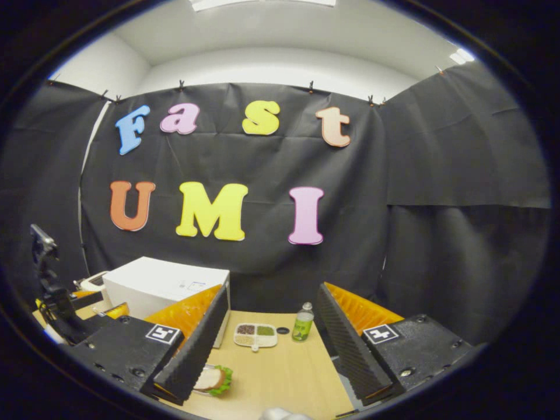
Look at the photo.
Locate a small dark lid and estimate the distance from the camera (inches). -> (x=283, y=331), 24 inches
